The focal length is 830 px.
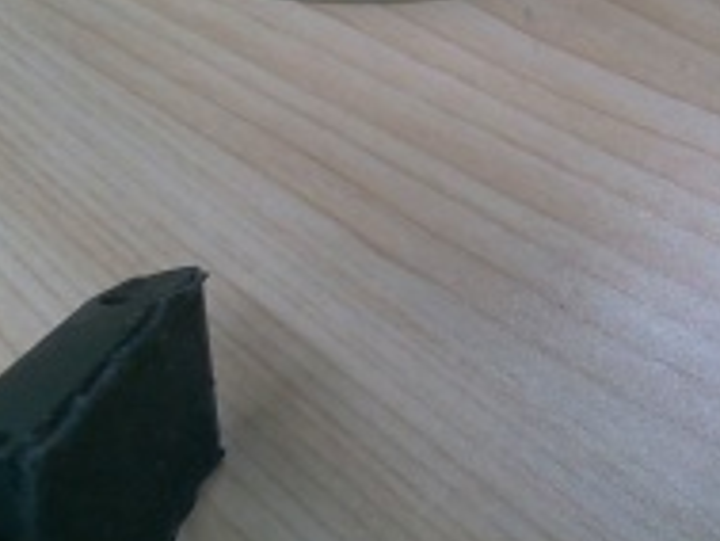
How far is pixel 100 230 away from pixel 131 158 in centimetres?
1.2

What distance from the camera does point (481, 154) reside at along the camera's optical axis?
0.394 ft

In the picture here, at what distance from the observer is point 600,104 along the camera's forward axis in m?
0.121

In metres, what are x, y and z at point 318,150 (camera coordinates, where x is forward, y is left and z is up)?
(0.124, 0.006, 0.018)

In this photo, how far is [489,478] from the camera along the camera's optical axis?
0.325ft

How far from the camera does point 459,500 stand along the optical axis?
98 millimetres

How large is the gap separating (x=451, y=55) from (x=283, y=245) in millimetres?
41

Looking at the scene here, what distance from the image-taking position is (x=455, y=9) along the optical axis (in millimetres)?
133

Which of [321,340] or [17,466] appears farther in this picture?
[321,340]

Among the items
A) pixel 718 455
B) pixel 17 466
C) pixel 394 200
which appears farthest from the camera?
pixel 394 200

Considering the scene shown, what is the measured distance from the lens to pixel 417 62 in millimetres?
129

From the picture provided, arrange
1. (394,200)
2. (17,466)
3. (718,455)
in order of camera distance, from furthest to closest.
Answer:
(394,200) → (718,455) → (17,466)

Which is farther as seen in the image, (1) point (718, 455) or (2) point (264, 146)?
(2) point (264, 146)

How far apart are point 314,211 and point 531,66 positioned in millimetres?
41

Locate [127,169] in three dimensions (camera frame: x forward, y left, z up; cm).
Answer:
(12.6, 3.3, 1.5)

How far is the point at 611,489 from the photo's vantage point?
9.6 cm

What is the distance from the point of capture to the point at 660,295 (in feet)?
0.350

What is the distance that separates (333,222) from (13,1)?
0.071 meters

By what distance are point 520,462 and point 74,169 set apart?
77 mm

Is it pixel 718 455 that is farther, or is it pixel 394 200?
pixel 394 200

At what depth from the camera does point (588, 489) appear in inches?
3.81

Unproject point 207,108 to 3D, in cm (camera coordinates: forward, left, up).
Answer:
(13.0, 2.3, 2.5)

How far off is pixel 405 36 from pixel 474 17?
0.038 ft
